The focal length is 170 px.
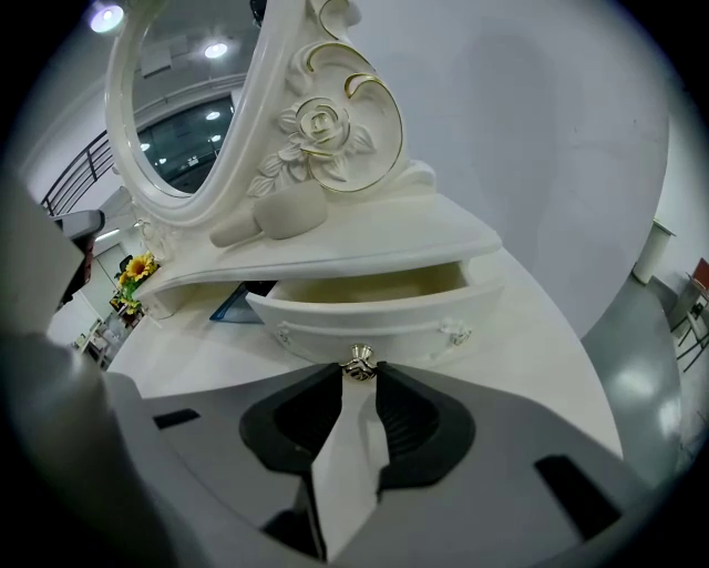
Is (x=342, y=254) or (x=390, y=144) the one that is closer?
(x=342, y=254)

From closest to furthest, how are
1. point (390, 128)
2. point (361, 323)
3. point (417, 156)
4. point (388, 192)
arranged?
point (361, 323), point (390, 128), point (388, 192), point (417, 156)

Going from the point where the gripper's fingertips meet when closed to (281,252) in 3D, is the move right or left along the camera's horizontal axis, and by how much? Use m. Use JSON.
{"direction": "left", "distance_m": 0.055}

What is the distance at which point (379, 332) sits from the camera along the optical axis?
0.101 m

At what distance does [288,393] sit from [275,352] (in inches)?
4.75

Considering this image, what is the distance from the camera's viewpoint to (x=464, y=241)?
9.2cm

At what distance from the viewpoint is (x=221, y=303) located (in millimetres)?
259

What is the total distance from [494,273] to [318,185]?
0.236 metres

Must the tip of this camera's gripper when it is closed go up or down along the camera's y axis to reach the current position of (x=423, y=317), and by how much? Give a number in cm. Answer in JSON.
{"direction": "up", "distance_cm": 3.2}

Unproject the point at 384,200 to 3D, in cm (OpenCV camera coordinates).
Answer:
(3.2, -10.0, 18.9)

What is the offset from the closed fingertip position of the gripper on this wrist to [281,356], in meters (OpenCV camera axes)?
(-0.073, 0.024, 0.052)

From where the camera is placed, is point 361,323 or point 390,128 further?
point 390,128

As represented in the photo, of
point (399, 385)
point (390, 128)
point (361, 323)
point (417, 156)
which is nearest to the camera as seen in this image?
point (399, 385)

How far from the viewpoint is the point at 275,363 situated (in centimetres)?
15.4

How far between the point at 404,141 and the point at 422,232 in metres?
0.121

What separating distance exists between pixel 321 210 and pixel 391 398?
0.166 meters

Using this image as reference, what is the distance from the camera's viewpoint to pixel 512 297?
0.483 feet

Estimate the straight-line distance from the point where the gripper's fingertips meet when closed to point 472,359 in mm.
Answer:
101

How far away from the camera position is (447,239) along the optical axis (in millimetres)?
97

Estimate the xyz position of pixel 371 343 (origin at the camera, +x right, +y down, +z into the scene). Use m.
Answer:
(0.009, 0.040, 0.106)

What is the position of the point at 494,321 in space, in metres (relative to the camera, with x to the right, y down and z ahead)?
(0.133, 0.037, 0.134)

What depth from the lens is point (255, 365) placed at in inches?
6.09

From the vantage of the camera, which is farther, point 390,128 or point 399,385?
point 390,128

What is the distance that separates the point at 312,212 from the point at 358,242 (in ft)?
0.219

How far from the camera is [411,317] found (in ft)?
0.313

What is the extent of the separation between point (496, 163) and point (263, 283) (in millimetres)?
521

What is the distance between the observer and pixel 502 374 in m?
0.098
